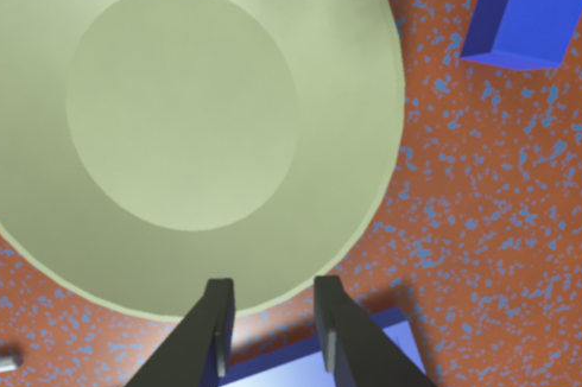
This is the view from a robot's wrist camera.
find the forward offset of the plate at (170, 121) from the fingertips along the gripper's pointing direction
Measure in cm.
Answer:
7.6
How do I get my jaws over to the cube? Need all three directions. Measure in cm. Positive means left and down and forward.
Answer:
(-8.5, -7.4, 5.6)
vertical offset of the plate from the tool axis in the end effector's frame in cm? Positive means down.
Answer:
-3.9
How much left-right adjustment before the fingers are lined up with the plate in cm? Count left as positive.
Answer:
4.2
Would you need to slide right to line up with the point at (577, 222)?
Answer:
yes
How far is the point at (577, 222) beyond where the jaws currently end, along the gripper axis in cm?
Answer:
8.1
